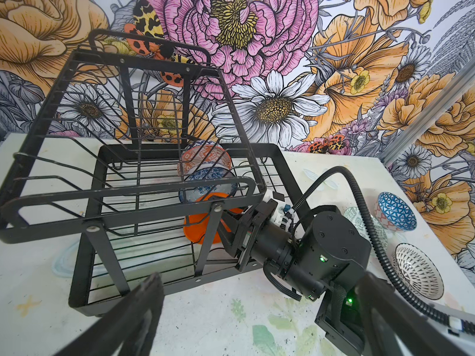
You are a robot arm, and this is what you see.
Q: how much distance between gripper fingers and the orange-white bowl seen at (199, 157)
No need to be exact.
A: 34 centimeters.
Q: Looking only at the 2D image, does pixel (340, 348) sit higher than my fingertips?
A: No.
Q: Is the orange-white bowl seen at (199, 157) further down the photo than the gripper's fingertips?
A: No.
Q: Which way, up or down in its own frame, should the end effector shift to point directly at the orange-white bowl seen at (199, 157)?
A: Down.
